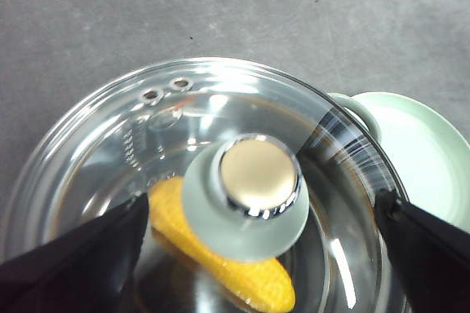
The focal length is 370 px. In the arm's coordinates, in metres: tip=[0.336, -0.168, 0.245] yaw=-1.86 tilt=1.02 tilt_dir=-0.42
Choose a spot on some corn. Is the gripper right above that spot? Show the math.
Corn: pixel (261, 283)
Spot straight below the gripper: (236, 259)
Error right in the picture ≈ 0.029 m
Error up in the picture ≈ 0.011 m, ignoring height (the point only appears below the landing spot because of the viewpoint)
Picture right, in the arm's axes = (cos(yaw), sin(yaw)) = (cos(-1.86), sin(-1.86)) = (-0.285, -0.958)
Picture up, in the arm's axes = (-sin(yaw), cos(yaw)) = (0.958, -0.285)
Move = error right * picture right + error up * picture up = 0.029 * (-0.285, -0.958) + 0.011 * (0.958, -0.285) = (0.002, -0.031) m
Target = tip + move = (0.336, -0.168) + (0.002, -0.031) = (0.338, -0.199) m
Length of the move = sqrt(0.002^2 + (-0.031)^2) = 0.031 m
Lined up (within 0.02 m)? 0.031 >= 0.02, so no
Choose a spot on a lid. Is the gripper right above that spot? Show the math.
Lid: pixel (139, 132)
Spot straight below the gripper: (236, 259)
Error right in the picture ≈ -0.069 m
Error up in the picture ≈ 0.103 m
Picture right, in the arm's axes = (cos(yaw), sin(yaw)) = (cos(-1.86), sin(-1.86)) = (-0.285, -0.958)
Picture up, in the arm's axes = (-sin(yaw), cos(yaw)) = (0.958, -0.285)
Move = error right * picture right + error up * picture up = -0.069 * (-0.285, -0.958) + 0.103 * (0.958, -0.285) = (0.118, 0.037) m
Target = tip + move = (0.336, -0.168) + (0.118, 0.037) = (0.454, -0.131) m
Length of the move = sqrt(0.118^2 + 0.037^2) = 0.124 m
Lined up (within 0.02 m)? 0.124 >= 0.02, so no
